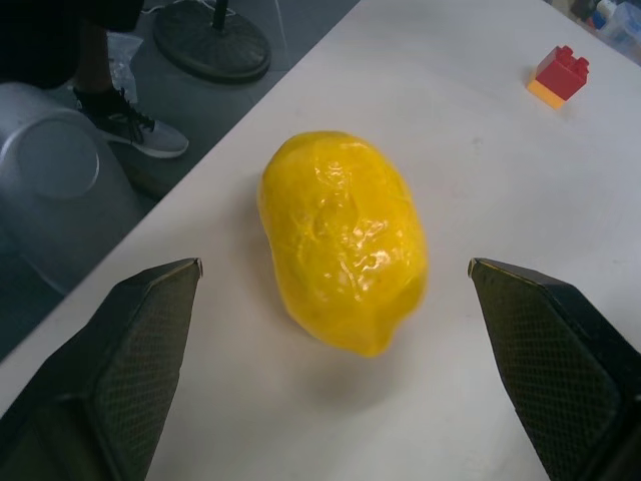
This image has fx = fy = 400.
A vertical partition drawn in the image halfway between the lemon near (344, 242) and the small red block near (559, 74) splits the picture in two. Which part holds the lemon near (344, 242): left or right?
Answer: left
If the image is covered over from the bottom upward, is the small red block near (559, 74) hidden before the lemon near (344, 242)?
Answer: no
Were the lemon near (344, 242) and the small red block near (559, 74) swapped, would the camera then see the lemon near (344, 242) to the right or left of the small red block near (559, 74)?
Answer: right
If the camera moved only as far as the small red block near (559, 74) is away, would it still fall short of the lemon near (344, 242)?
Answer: no
